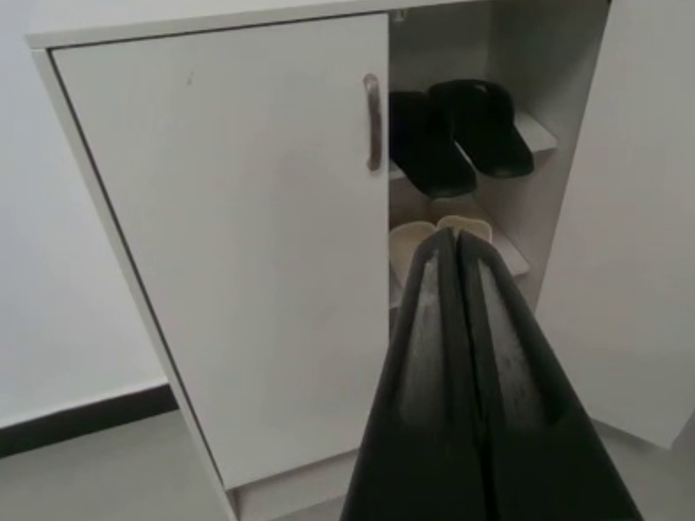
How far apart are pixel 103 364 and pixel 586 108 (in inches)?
35.76

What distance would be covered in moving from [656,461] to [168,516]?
922 millimetres

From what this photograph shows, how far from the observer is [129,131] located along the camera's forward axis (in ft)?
1.674

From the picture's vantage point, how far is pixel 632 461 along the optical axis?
1074 mm

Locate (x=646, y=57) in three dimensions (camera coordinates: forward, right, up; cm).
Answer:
(59.5, 32.0, 21.8)

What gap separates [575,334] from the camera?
87.4cm

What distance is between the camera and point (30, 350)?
102.2 centimetres

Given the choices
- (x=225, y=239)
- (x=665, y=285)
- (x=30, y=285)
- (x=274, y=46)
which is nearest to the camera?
(x=274, y=46)

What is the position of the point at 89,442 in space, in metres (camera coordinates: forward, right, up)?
(1.148, -0.488, -0.347)

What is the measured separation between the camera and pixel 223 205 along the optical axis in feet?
1.909

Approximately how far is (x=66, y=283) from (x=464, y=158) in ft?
2.147

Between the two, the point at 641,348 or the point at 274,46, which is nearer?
the point at 274,46

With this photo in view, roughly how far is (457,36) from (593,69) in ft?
0.936

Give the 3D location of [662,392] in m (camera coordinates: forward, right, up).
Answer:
(0.849, 0.487, -0.206)

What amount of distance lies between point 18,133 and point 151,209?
36.1cm

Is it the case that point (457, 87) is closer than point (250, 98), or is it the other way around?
point (250, 98)

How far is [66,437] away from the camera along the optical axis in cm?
115.3

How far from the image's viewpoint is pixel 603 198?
71.6 centimetres

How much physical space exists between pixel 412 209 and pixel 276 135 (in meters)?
0.493

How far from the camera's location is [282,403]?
0.807 m

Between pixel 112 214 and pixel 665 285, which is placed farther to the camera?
pixel 665 285

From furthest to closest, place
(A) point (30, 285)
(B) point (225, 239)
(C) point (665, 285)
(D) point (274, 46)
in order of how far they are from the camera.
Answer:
(A) point (30, 285), (C) point (665, 285), (B) point (225, 239), (D) point (274, 46)

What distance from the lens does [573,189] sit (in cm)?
72.9
